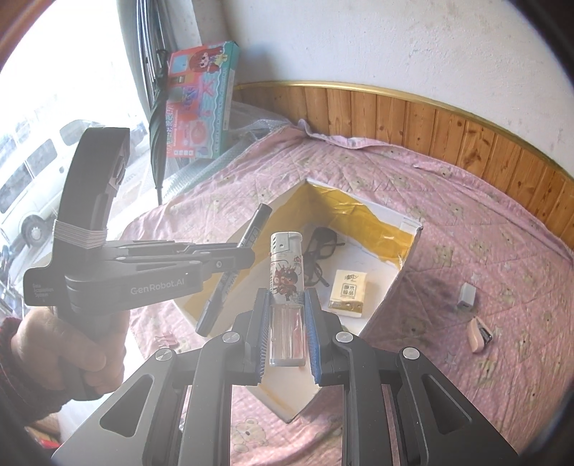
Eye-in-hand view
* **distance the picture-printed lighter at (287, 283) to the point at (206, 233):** 43 centimeters.
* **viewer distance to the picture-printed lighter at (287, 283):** 12 centimeters.
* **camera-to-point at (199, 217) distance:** 55 centimeters.
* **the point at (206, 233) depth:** 51 centimeters.
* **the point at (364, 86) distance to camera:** 52 centimeters.
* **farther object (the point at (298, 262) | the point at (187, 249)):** The point at (187, 249).
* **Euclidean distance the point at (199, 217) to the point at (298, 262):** 48 centimeters.
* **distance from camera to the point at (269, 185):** 58 centimeters.
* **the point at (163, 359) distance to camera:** 6 centimeters.
